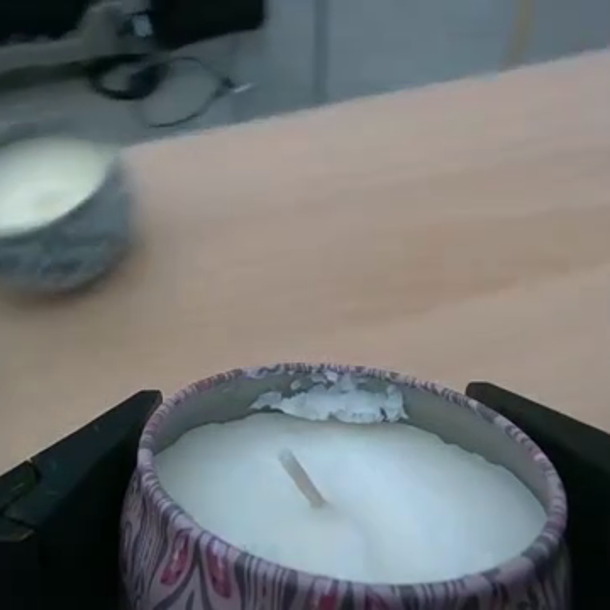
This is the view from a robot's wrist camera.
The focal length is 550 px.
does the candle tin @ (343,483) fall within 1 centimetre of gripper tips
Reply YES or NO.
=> NO
